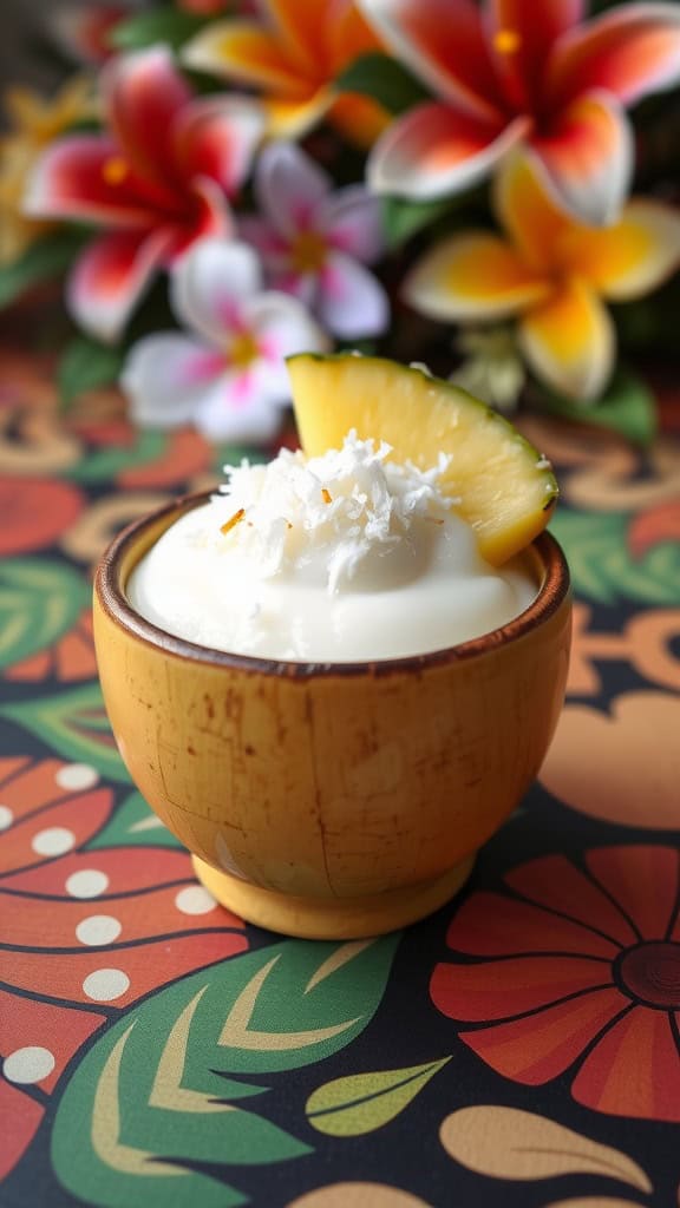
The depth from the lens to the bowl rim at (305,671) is 40.1 centimetres.
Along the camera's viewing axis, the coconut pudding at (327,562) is 42.9 centimetres out.
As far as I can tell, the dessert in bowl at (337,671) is 40.1 centimetres from the camera.
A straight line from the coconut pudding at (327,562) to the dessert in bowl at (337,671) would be 3.6 centimetres long.
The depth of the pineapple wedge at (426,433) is 45.9 centimetres.
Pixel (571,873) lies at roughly 47.8 centimetres from the camera.
